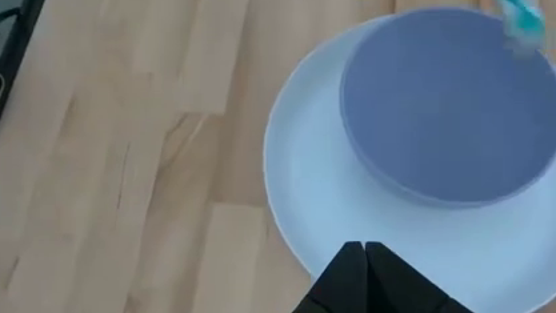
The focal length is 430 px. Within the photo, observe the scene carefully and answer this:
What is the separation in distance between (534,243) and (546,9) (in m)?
0.228

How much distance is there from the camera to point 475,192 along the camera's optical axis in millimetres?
265

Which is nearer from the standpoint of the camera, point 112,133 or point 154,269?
point 154,269

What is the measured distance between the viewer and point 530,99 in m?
0.288

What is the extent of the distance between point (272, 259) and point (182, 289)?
71 millimetres

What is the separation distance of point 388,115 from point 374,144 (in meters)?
0.036

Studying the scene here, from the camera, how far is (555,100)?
27.1 cm

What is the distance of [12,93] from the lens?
415 mm

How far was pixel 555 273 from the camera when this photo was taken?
0.282m

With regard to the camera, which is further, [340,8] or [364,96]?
[340,8]

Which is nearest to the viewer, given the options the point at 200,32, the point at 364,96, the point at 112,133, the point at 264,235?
the point at 364,96

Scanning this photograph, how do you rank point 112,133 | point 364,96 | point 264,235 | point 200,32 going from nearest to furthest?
point 364,96
point 264,235
point 112,133
point 200,32

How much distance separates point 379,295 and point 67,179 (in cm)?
35.4

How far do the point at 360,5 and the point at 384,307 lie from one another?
1.246 feet

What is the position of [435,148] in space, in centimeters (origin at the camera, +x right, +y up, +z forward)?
(12.4, 0.6, 33.1)

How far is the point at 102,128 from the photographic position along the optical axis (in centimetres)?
39.1

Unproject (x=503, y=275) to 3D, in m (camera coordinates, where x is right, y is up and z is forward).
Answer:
(0.167, -0.088, 0.298)

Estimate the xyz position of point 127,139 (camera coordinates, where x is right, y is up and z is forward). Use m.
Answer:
(-0.125, 0.014, 0.385)

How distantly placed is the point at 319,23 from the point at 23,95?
27.1 centimetres

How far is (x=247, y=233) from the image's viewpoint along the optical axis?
0.340m

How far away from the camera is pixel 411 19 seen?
307 mm

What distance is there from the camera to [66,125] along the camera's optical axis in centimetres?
39.7
